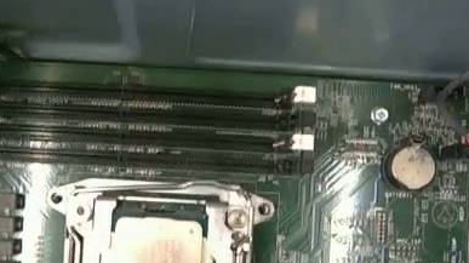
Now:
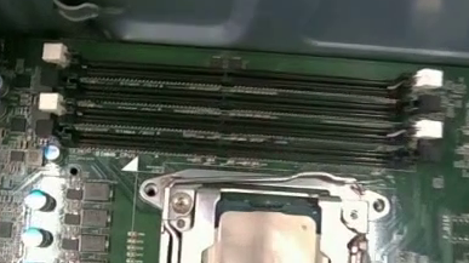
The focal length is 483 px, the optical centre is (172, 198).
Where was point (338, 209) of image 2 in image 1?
[223, 214]
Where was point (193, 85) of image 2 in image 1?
[94, 100]
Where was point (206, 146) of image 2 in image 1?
[107, 157]
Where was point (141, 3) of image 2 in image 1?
[36, 29]
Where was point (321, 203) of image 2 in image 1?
[208, 208]
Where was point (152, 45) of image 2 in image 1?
[57, 62]
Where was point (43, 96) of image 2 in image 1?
out of view
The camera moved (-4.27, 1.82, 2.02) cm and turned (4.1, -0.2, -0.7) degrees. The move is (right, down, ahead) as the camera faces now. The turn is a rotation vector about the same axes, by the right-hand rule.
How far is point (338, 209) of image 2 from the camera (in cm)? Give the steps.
Match in image 1: (223, 214)
Lens distortion: small
With the camera's turn undone = (223, 214) rotated by (-4.1, 0.2, 0.7) degrees = (225, 249)
Shift in x = 225 - 338 = -113 px
Pixels from centre = 225 - 172 = 53 px
Depth = (focal length * move right - pixels from centre * move ahead) / shift = (483 * (-4.27) - 53 * 2.02) / (-113) = (-2062.41 - 107.06) / (-113) = -2169.47 / (-113) = 19.2 cm
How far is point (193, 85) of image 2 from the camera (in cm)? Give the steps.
Match in image 1: (94, 100)
Lens distortion: small
With the camera's turn undone = (94, 100) rotated by (-4.1, 0.2, 0.7) degrees = (98, 135)
Shift in x = 98 - 193 = -95 px
Pixels from centre = 98 - 172 = -74 px
Depth = (focal length * move right - pixels from centre * move ahead) / shift = (483 * (-4.27) - (-74) * 2.02) / (-95) = (-2062.41 - (-149.48)) / (-95) = -1912.93 / (-95) = 20.1 cm
